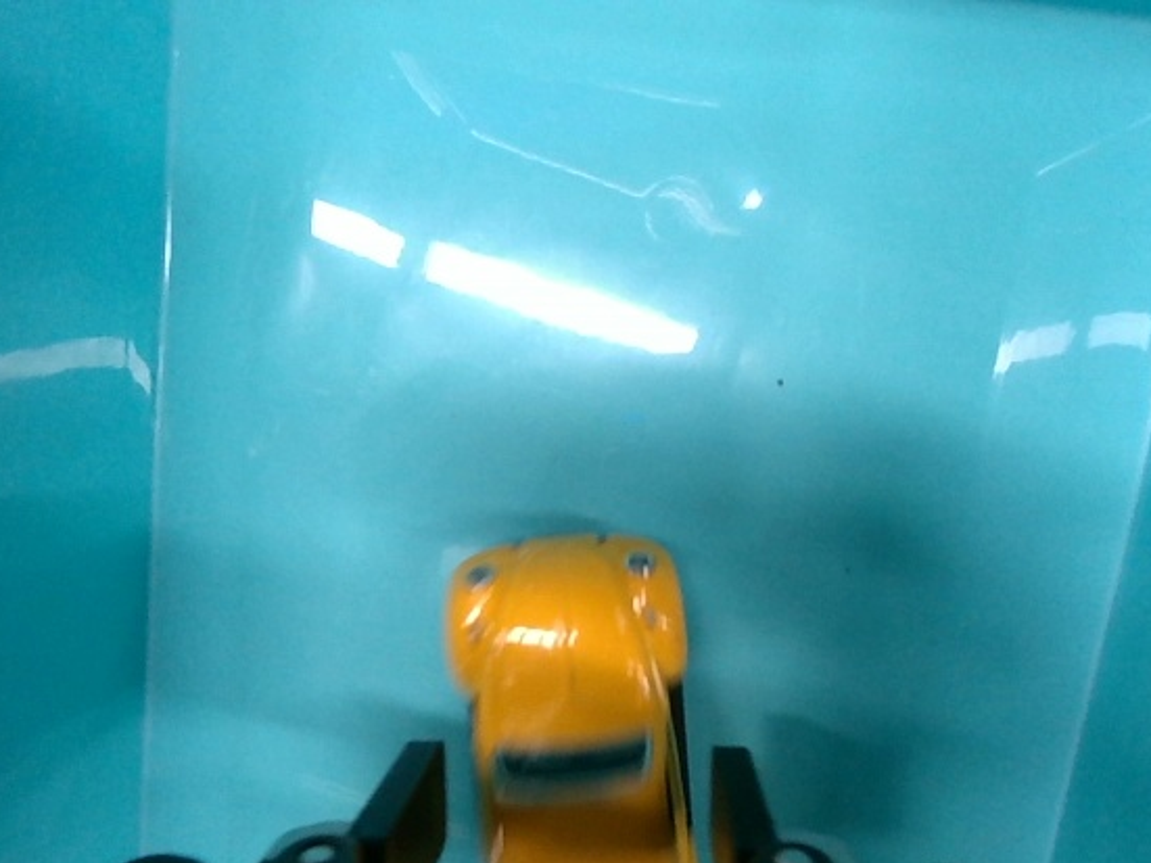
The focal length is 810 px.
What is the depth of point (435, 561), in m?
0.184
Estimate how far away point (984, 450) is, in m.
0.180
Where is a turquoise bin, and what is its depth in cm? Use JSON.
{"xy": [882, 304], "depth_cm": 17.5}
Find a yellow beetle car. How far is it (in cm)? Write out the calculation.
Pixel: (567, 625)
Opposite edges: (479, 778), (685, 755)
Apparent size = √((685 − 479)² + (778 − 755)²) = 207 px
Physical size ≈ 3.9 cm
Distance from the camera = focal length × physical size ÷ apparent size = 810 × 3.9 ÷ 207 = 15.3 cm
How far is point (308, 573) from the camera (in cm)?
18.3
